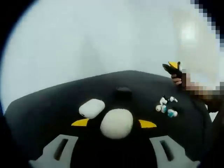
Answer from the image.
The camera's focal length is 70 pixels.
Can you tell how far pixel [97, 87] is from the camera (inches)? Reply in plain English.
The camera is separated from pixel [97, 87] by 12 inches.

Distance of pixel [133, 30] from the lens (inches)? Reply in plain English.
The camera sees pixel [133, 30] at a depth of 27 inches.

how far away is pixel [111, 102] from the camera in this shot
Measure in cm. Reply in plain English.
The estimated depth of pixel [111, 102] from the camera is 20 centimeters.

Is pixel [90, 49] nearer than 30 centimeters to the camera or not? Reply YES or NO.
NO.

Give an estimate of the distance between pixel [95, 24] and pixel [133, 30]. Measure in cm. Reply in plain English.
The direct distance between pixel [95, 24] and pixel [133, 30] works out to 50 centimeters.

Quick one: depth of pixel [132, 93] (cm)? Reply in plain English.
Along the camera's viewing axis, pixel [132, 93] is 26 centimeters out.

